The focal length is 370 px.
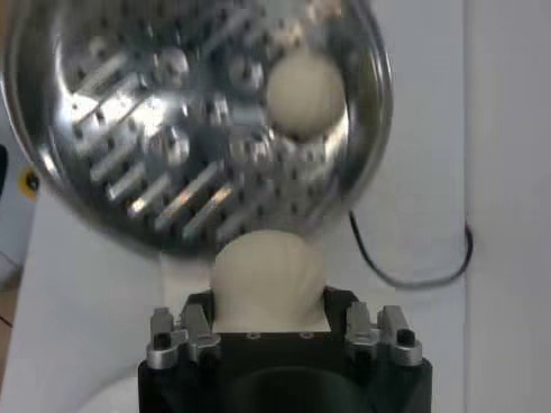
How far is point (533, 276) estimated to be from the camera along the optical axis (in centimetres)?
57.2

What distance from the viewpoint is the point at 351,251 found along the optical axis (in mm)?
518

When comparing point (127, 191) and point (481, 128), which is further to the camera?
point (481, 128)

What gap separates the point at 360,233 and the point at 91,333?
371 mm

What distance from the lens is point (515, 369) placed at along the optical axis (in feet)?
1.776

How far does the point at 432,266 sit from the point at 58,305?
1.636ft

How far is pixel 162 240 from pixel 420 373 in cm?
23.6

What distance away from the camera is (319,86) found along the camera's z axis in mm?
320

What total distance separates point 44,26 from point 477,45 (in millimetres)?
610

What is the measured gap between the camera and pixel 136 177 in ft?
1.052

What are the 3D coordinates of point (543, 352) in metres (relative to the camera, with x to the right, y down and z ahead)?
(0.391, 0.214, 0.554)

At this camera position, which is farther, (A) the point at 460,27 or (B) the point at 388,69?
(A) the point at 460,27

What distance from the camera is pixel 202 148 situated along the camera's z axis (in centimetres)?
33.9

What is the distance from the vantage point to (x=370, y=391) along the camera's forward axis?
13.5 centimetres

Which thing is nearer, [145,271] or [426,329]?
[145,271]

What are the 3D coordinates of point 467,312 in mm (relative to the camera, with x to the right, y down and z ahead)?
(275, 152, 541)

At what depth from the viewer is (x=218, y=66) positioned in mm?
352

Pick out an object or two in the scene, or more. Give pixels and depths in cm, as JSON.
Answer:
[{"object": "bun", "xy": [268, 275], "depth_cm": 21.6}]
